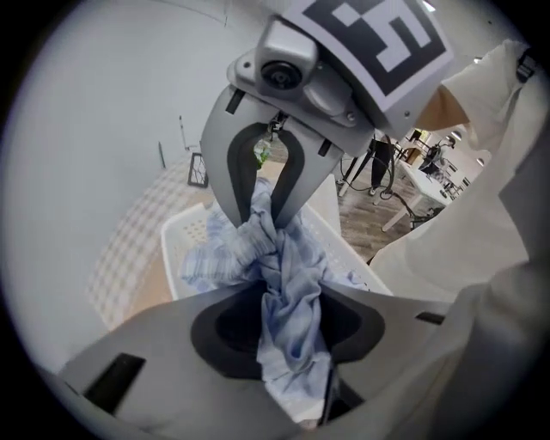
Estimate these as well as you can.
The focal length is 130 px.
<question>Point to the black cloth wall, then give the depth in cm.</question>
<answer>I can't spot any black cloth wall.</answer>
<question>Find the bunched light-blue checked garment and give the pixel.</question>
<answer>(288, 283)</answer>
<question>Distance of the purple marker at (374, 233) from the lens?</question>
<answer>I can't see the purple marker here.</answer>
